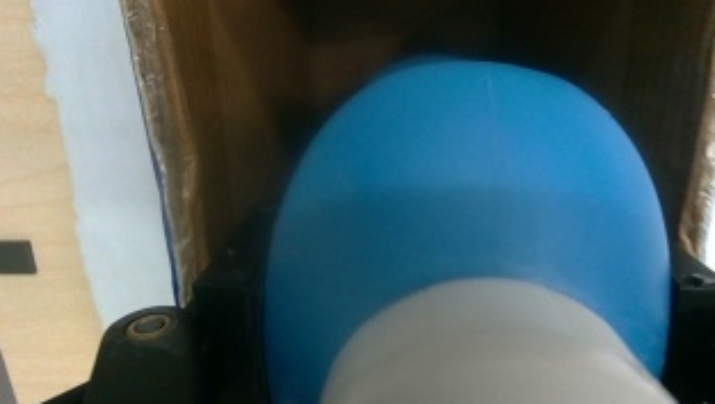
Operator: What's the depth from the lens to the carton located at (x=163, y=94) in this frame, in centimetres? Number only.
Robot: 8.7
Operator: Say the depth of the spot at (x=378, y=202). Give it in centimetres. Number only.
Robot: 7.0
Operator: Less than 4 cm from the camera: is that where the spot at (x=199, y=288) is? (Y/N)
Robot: N
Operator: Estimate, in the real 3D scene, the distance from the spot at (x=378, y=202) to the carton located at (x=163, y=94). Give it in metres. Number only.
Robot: 0.044
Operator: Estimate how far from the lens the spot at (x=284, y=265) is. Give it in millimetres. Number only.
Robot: 76
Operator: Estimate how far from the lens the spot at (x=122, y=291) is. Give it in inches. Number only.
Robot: 11.5
